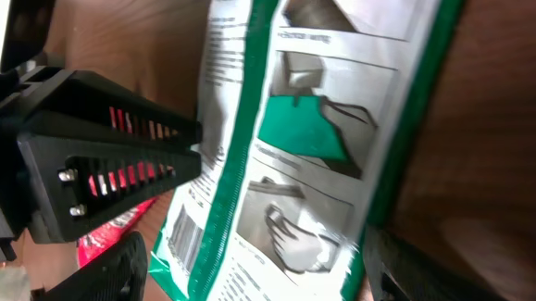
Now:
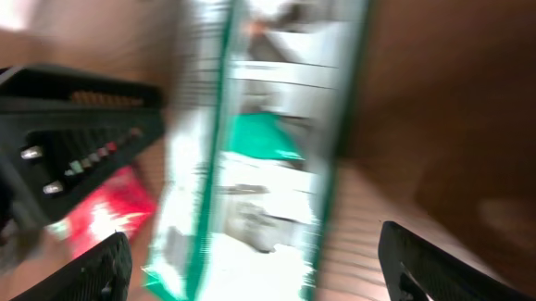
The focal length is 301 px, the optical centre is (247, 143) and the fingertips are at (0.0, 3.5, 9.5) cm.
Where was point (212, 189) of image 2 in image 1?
[235, 180]
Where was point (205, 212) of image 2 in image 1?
[224, 206]
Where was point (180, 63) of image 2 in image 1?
[213, 28]
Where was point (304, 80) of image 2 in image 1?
[359, 55]
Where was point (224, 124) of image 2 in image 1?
[257, 106]
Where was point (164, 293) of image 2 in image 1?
[171, 283]
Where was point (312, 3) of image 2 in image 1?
out of view
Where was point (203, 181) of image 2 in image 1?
[224, 171]
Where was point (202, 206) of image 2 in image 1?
[221, 199]
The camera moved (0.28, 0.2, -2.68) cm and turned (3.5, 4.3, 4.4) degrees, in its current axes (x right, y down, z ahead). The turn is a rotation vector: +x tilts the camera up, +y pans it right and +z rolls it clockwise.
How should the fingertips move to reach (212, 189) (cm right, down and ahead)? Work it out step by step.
Same point in image 1: (235, 180)
Lens distortion: small
Without the rotation = (235, 180) rotated by (-3.5, -4.3, -4.4) degrees = (216, 201)
Shift in y = 201 - 189 = 12 px
Pixels from centre = 201 - 143 = 58 px
Depth = (focal length × move down - pixels from centre × move ahead) / shift = (301 × 0.2 - 58 × (-2.68)) / 12 = (60.2 - (-155.44)) / 12 = 215.64 / 12 = 18.0 cm
Right of the camera = (x - centre x) × depth / focal length = (212 - 247) × 18.0 / 301 = -2.1 cm
Down from the camera = (y - centre y) × depth / focal length = (189 - 143) × 18.0 / 301 = 2.8 cm
Offset = (right, down, depth) - fingertips = (-2.1, 2.8, 18.0) - (0.0, 3.5, 9.5) = (-2.1, -0.7, 8.5) cm
Is that point where the fingertips would close? no
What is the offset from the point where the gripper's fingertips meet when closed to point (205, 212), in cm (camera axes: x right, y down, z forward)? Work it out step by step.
Same point in image 1: (224, 206)
Lens distortion: small
Without the rotation = (224, 206) rotated by (-3.5, -4.3, -4.4) degrees = (206, 229)
Shift in y = 229 - 212 = 17 px
Pixels from centre = 229 - 143 = 86 px
Depth = (focal length × move down - pixels from centre × move ahead) / shift = (301 × 0.2 - 86 × (-2.68)) / 17 = (60.2 - (-230.48)) / 17 = 290.68 / 17 = 17.1 cm
Right of the camera = (x - centre x) × depth / focal length = (205 - 247) × 17.1 / 301 = -2.4 cm
Down from the camera = (y - centre y) × depth / focal length = (212 - 143) × 17.1 / 301 = 3.9 cm
Offset = (right, down, depth) - fingertips = (-2.4, 3.9, 17.1) - (0.0, 3.5, 9.5) = (-2.4, 0.4, 7.6) cm
Is that point where the fingertips would close? no
